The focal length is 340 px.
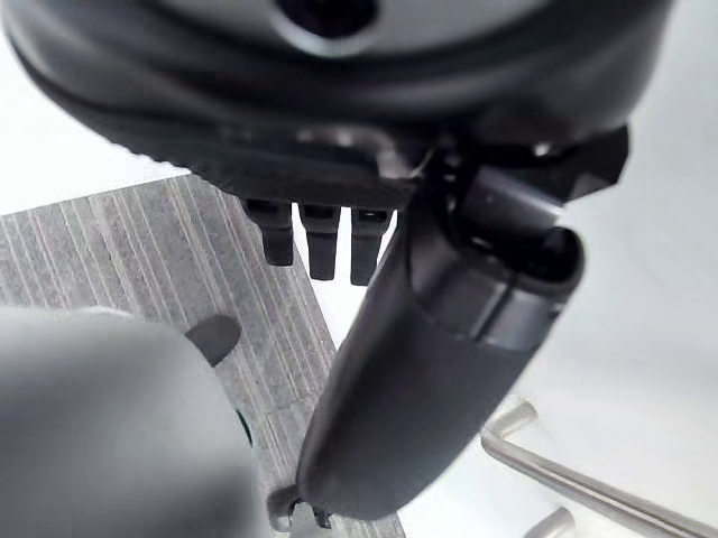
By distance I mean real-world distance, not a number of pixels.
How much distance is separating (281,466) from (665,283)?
67.2 centimetres

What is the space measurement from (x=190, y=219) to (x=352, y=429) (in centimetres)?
62.6

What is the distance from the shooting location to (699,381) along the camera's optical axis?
0.09 m

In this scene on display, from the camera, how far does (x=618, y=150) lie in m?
0.05

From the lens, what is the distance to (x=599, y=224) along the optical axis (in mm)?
94

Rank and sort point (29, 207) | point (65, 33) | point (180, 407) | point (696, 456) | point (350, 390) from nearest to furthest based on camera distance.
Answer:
point (65, 33) → point (350, 390) → point (696, 456) → point (180, 407) → point (29, 207)

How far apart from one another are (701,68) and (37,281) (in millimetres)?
745

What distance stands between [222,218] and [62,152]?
0.726 ft

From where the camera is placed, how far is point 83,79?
0.147 feet

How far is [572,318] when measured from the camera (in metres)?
0.11

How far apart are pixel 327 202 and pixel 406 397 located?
46 mm

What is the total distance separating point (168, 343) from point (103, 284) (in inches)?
21.40

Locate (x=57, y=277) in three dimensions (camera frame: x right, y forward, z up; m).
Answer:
(-0.495, 0.534, 0.006)

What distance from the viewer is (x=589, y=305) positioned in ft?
0.35

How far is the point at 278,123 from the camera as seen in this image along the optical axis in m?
0.05

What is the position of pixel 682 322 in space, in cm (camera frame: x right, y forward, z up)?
(7.7, 8.4, -1.0)

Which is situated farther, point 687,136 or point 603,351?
point 603,351

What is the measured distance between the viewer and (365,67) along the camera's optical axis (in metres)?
0.04

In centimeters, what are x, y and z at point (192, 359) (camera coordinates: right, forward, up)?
(-7.4, 14.0, -3.2)

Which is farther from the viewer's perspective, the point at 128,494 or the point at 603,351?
the point at 603,351

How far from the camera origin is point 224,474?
112 millimetres

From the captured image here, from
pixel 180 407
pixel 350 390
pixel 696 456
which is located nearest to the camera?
pixel 350 390

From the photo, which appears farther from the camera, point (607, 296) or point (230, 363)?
point (230, 363)
